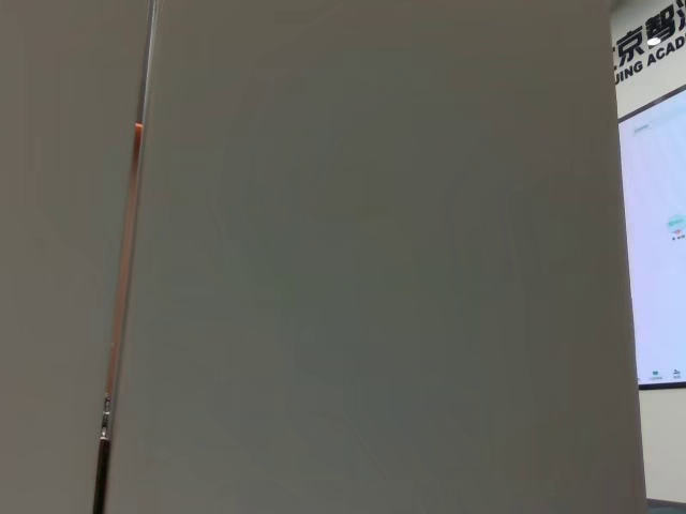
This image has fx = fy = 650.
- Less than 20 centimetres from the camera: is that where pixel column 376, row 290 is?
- No.
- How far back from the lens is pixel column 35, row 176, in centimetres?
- 37.1 centimetres.
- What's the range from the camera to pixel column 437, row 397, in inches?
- 16.5 inches.
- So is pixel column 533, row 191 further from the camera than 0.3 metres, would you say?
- Yes.
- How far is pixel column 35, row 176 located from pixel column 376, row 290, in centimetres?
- 21.0 centimetres.
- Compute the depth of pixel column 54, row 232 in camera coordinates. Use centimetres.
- 37.1 centimetres.
